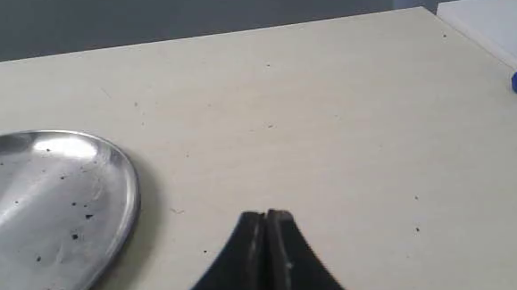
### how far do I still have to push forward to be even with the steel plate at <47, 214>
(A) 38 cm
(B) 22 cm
B

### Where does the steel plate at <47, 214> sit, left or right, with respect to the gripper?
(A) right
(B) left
B

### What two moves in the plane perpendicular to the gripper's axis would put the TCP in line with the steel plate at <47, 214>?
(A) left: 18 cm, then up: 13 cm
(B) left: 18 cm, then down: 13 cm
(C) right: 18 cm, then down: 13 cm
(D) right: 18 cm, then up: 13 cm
B

